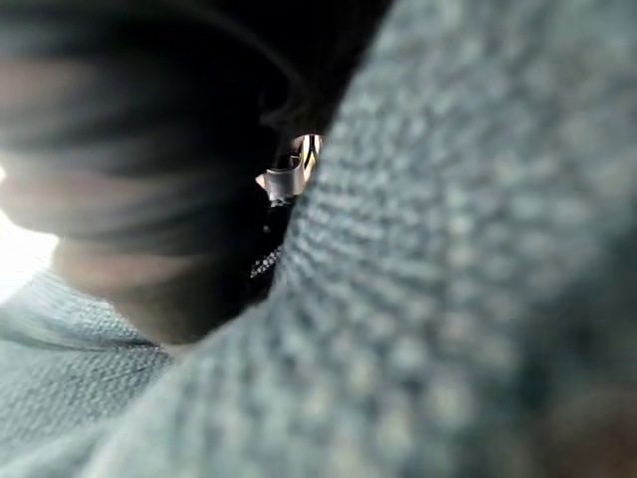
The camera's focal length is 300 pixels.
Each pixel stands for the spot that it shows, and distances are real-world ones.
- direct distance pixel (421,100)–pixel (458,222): 3 centimetres
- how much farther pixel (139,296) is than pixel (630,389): 4 centimetres
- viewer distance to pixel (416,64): 7 centimetres
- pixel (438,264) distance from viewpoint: 6 centimetres
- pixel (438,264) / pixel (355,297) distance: 2 centimetres
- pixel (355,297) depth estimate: 7 centimetres
